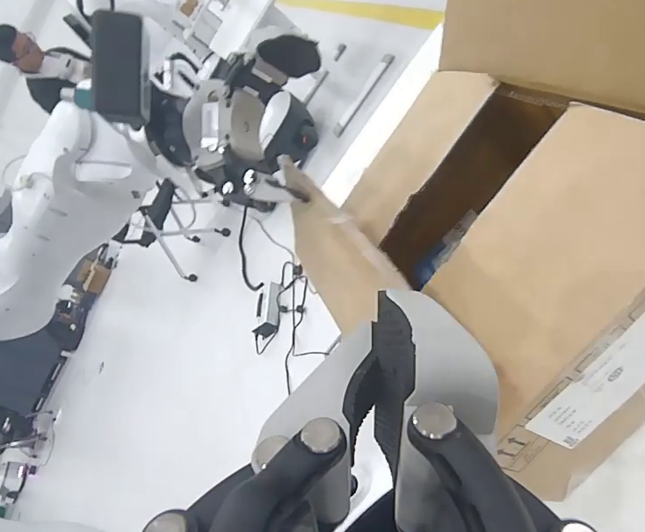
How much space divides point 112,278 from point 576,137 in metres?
5.17

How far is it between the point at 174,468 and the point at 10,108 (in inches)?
217.16

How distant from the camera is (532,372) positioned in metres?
0.21

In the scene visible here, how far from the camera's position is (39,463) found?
13.719 ft

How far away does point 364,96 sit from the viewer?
2.25 meters

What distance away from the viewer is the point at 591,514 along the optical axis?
0.915 ft

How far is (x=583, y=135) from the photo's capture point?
0.824ft

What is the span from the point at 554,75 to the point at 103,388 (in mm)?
4041

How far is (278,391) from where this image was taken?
1.81 meters

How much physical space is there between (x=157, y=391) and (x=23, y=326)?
8.088ft

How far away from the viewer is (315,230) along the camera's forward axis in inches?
14.07

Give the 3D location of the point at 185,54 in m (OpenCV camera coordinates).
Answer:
(-0.684, -1.049, 2.333)

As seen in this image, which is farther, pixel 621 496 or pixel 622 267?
pixel 621 496

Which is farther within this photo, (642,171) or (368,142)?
(368,142)

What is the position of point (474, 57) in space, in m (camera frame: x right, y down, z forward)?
(0.133, -0.186, 0.379)

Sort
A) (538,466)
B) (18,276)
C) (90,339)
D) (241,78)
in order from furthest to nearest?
(90,339) → (18,276) → (241,78) → (538,466)

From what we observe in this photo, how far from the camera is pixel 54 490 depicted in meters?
3.54

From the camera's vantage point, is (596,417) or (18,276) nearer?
(596,417)

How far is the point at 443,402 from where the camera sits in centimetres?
9.0

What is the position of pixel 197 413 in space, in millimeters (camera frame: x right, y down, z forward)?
(-680, 785, 2264)

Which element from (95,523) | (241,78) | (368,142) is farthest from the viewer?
(95,523)

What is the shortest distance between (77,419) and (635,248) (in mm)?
4531

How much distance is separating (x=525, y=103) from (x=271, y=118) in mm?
2162
